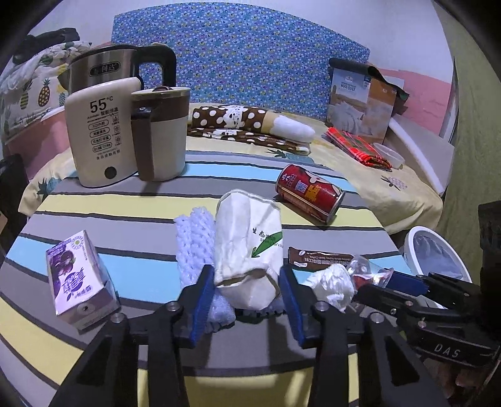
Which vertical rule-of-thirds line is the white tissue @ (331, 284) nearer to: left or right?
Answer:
Right.
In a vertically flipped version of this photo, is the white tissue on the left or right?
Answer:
Right.
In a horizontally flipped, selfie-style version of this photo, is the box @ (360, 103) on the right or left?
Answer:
Left.
